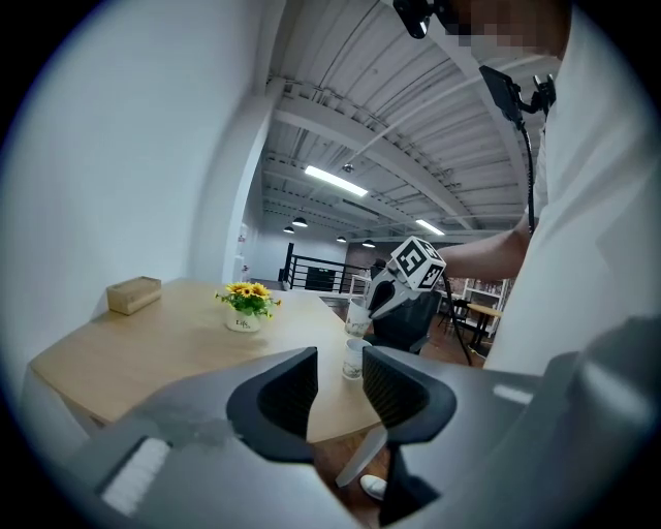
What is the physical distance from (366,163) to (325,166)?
0.823m

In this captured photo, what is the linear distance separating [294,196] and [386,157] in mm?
3230

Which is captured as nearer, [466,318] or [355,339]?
[355,339]

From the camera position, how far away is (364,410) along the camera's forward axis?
0.855 ft

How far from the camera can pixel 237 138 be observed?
0.999 m

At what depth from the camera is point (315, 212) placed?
461.9cm

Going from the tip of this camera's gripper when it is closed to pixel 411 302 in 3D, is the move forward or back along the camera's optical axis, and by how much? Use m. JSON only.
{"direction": "forward", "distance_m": 0.185}

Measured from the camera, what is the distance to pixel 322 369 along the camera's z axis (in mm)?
385

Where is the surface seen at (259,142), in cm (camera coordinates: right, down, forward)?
(-74.7, -127.0, 124.9)

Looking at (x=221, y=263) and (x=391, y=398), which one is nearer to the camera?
(x=391, y=398)

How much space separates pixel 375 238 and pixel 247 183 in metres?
4.347

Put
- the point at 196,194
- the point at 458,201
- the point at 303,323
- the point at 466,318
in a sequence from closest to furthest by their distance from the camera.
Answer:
1. the point at 303,323
2. the point at 196,194
3. the point at 458,201
4. the point at 466,318

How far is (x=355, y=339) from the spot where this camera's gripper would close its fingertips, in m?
0.299

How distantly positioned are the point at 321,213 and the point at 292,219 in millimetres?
938

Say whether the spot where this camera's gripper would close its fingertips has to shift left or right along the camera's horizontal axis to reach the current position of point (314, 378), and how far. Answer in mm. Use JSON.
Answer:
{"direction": "left", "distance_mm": 21}

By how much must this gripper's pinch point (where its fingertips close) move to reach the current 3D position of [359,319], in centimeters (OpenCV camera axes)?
(5.4, 7.1, 24.1)

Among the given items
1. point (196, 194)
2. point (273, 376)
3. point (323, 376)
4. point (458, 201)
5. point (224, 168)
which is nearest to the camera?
point (273, 376)

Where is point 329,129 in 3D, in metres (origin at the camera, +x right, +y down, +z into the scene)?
(-0.039, -1.604, 1.476)

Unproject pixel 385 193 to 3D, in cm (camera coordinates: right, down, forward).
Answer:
(124.1, -173.2, 339.3)

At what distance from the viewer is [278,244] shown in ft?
15.221

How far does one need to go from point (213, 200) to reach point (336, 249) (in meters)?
4.149

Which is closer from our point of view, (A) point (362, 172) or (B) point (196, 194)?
(B) point (196, 194)

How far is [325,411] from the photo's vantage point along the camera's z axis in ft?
0.814

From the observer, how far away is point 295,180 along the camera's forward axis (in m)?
3.094

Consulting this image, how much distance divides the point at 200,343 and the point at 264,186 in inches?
185.14

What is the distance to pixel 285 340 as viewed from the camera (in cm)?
49.2

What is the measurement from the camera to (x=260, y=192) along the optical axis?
357.1cm
